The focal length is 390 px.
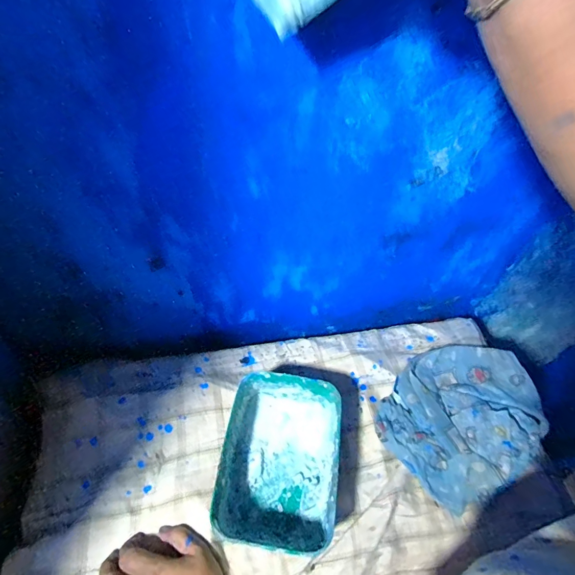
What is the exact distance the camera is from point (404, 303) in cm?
77.8

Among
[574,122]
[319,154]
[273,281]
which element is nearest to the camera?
[574,122]

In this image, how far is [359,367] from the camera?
0.62 meters

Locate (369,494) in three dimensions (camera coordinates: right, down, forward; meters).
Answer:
(0.111, 0.278, 0.526)

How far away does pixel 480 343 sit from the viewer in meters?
0.67

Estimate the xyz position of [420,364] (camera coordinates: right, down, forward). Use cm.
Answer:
(20.0, 11.7, 58.9)

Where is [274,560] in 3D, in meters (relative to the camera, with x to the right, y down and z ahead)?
(-0.016, 0.333, 0.477)

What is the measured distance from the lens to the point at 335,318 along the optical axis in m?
0.77

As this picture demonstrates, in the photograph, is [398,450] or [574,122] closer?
[574,122]

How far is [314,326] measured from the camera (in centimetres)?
76.8

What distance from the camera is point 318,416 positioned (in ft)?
1.86

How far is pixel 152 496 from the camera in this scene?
1.661 feet

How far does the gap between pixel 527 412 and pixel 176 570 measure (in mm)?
518

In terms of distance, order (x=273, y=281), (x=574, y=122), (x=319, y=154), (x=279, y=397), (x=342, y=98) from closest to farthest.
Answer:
(x=574, y=122)
(x=342, y=98)
(x=319, y=154)
(x=279, y=397)
(x=273, y=281)

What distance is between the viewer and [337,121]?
44.1 cm

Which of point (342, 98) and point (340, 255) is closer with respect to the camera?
point (342, 98)

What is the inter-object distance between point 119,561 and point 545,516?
527mm

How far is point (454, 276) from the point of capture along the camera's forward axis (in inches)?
28.80

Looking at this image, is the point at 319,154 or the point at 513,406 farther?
the point at 513,406

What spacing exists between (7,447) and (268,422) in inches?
13.57

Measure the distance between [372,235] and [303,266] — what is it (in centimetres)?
11.8

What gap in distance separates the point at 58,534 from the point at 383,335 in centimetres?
53.7

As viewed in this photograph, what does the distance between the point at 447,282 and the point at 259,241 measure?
39.2 cm
